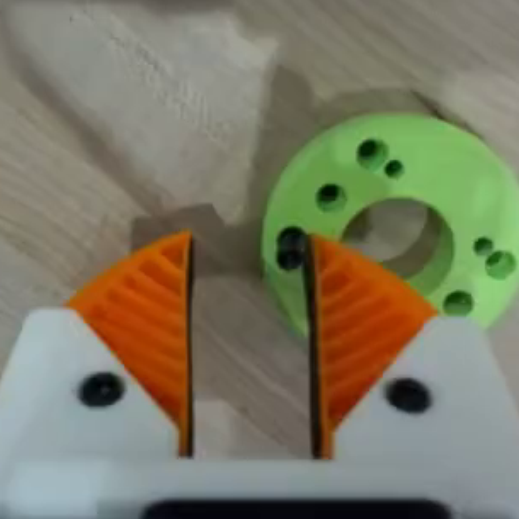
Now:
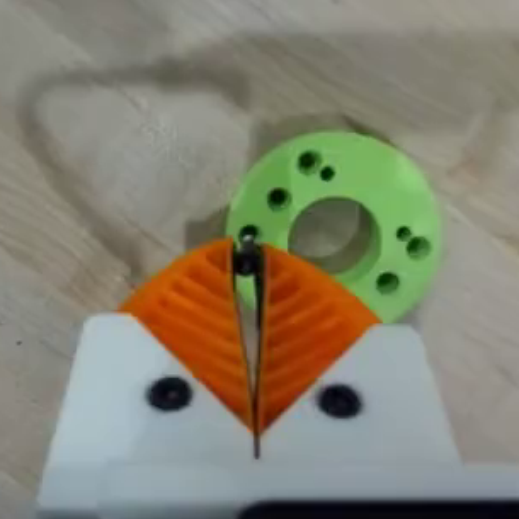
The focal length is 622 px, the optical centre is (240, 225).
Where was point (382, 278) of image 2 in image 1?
[452, 296]
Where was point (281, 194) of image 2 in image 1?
[334, 191]
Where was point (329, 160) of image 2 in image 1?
[396, 152]
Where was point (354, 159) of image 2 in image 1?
[429, 152]
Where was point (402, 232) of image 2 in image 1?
[481, 244]
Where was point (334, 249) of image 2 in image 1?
[395, 252]
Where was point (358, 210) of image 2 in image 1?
[427, 213]
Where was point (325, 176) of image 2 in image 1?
[391, 171]
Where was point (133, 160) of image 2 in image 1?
[154, 137]
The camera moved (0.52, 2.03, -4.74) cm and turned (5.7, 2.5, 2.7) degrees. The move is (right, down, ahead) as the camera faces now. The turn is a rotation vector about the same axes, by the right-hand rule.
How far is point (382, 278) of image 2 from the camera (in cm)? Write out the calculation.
Match in image 1: (452, 296)
Lens distortion: small
Without the rotation = (452, 296) rotated by (-5.7, -2.5, -2.7) degrees = (430, 349)
Shift in y = 349 - 278 = 71 px
Pixels from centre = 349 - 225 = 124 px
Depth = (focal length * move down - pixels from centre * move ahead) / shift = (622 * 2.03 - 124 * (-4.74)) / 71 = (1262.66 - (-587.76)) / 71 = 1850.42 / 71 = 26.1 cm
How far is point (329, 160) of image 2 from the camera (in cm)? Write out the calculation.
Match in image 1: (396, 152)
Lens distortion: small
Without the rotation = (396, 152) rotated by (-5.7, -2.5, -2.7) degrees = (364, 208)
Shift in y = 208 - 160 = 48 px
Pixels from centre = 208 - 225 = -17 px
Depth = (focal length * move down - pixels from centre * move ahead) / shift = (622 * 2.03 - (-17) * (-4.74)) / 48 = (1262.66 - 80.58) / 48 = 1182.08 / 48 = 24.6 cm
